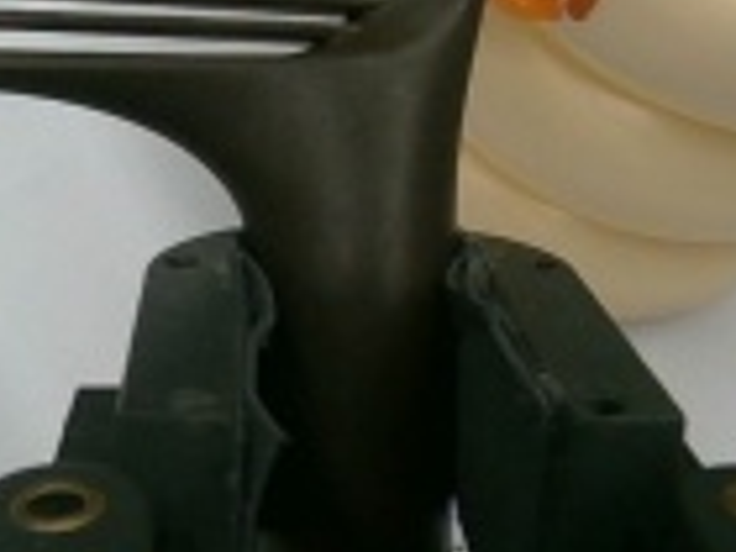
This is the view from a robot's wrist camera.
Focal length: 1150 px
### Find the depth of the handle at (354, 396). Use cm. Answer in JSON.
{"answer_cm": 8.5}

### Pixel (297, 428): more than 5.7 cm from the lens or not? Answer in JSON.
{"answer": true}

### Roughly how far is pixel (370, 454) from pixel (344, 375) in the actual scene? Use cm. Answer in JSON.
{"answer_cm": 0.6}

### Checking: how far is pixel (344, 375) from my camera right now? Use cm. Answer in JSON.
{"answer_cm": 8.5}

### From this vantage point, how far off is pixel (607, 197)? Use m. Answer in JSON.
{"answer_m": 0.194}

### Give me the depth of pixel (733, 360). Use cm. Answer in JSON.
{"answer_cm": 24.5}

